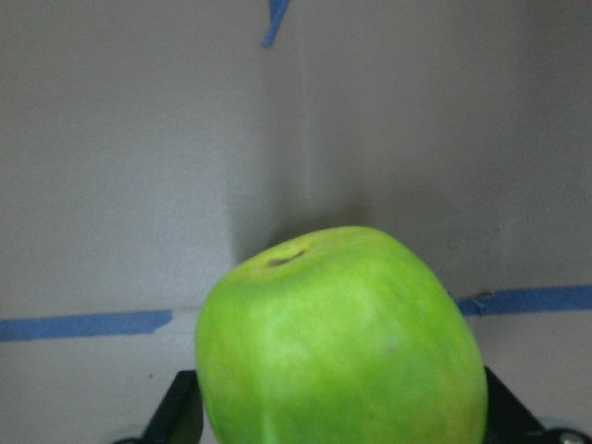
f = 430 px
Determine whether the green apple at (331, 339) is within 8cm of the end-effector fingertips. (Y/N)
Y
